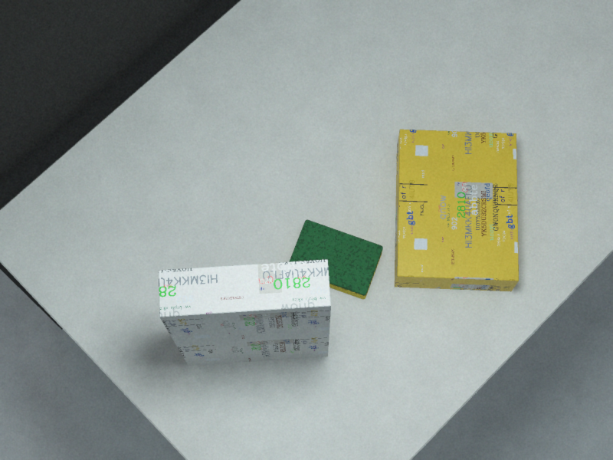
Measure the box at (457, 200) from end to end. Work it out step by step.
Actual size ≈ 22.0 cm
Endpoints: (456, 289), (459, 131)
Size in the image = √((459 - 456)² + (289 - 131)²) = 158 px
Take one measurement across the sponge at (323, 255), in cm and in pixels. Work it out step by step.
Actual size ≈ 11.5 cm
Endpoints: (295, 245), (374, 273)
Size in the image = √((374 - 295)² + (273 - 245)²) = 84 px
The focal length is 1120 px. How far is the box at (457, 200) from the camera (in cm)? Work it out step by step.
Distance = focal length · actual size / size in the image = 1120 · 22.0 / 158 = 155.9 cm
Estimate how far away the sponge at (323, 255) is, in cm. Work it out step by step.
Distance = focal length · actual size / size in the image = 1120 · 11.5 / 84 = 153.3 cm
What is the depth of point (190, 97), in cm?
163.4
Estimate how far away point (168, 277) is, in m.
1.245
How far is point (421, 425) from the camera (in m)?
1.491
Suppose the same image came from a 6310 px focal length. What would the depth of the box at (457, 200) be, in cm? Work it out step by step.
Distance = focal length · actual size / size in the image = 6310 · 22.0 / 158 = 878.6 cm
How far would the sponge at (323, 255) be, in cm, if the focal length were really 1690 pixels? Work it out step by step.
Distance = focal length · actual size / size in the image = 1690 · 11.5 / 84 = 231.4 cm
